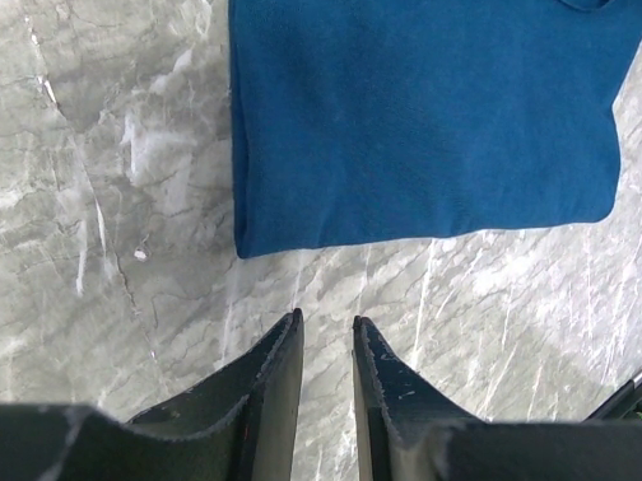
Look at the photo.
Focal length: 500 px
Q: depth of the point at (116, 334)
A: 17 cm
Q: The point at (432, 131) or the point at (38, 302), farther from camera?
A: the point at (432, 131)
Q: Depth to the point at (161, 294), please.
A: 18 cm
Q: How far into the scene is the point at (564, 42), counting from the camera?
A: 25 cm
